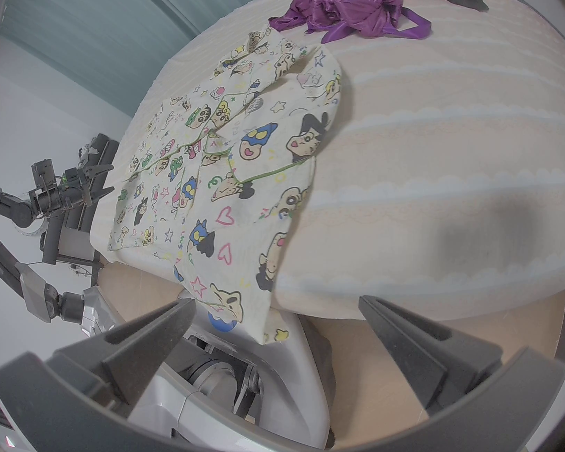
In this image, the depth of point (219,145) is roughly 23.7 centimetres.
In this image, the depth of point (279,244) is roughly 16.2 centimetres.
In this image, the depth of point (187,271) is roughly 22.0 centimetres.
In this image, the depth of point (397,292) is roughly 12.5 centimetres.
